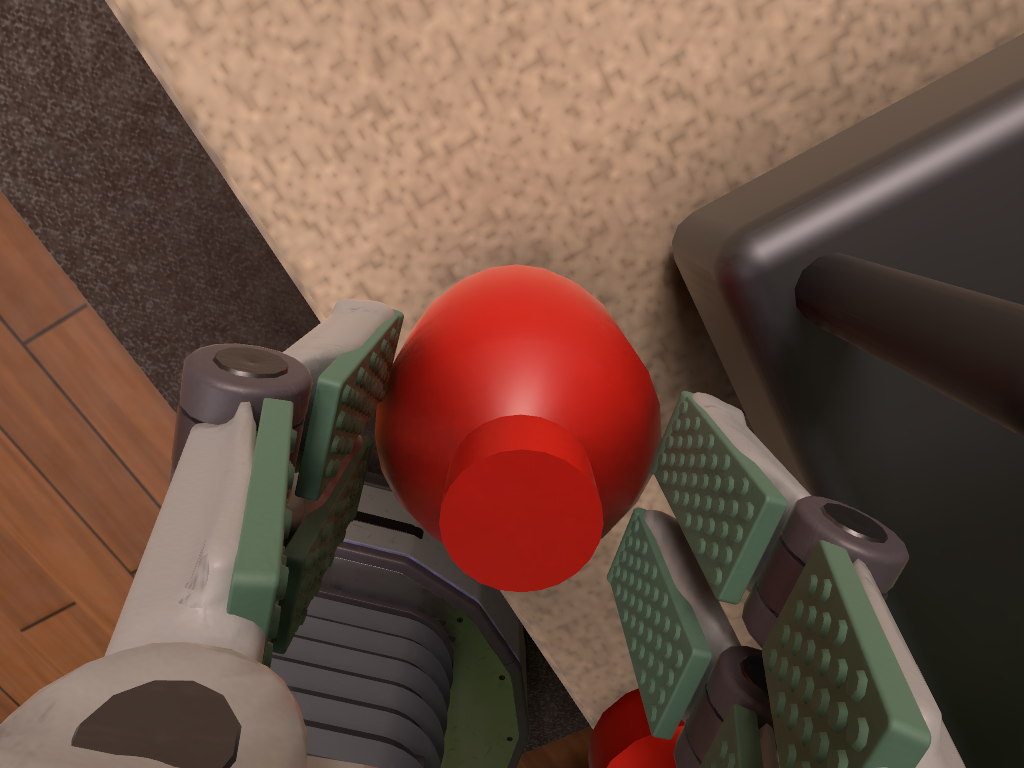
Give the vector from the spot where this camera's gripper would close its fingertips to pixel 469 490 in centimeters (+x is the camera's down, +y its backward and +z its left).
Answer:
(-0.3, 2.2, 0.7)

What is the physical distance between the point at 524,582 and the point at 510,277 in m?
0.073

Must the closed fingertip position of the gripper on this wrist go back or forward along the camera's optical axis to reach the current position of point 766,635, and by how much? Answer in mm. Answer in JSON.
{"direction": "back", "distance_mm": 34}

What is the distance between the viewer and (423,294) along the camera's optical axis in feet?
0.658

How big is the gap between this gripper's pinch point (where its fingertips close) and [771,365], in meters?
0.070

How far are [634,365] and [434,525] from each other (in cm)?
5.4

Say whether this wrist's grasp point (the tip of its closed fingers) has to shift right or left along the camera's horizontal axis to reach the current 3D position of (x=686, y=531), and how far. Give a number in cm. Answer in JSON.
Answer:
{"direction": "right", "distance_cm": 3.2}

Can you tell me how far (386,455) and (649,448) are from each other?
5.6 centimetres

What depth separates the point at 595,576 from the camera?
0.775ft

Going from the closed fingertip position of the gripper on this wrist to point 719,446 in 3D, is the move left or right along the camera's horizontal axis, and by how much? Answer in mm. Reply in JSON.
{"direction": "right", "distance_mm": 37}

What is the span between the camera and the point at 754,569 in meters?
0.099

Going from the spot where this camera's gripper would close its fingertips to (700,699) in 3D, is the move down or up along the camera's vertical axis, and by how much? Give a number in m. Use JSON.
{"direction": "down", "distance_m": 0.032}

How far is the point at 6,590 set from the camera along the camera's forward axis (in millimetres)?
1127

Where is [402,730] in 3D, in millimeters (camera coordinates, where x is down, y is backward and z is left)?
(365, -664, 115)

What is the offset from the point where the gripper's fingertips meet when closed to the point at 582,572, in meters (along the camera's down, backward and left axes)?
(0.049, -0.108, -0.026)

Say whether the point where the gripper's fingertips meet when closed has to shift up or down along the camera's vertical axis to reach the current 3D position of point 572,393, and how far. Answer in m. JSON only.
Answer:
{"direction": "up", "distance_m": 0.019}

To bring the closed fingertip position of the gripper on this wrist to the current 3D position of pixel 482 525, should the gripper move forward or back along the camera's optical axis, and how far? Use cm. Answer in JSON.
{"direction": "back", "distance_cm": 2.0}

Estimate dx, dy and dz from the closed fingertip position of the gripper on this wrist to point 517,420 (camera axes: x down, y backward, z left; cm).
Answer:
(-1.4, 1.3, -0.1)

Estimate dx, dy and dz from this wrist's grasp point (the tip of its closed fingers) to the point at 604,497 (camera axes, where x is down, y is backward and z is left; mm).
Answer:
(2, 1, -18)

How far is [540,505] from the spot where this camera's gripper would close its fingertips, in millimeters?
22
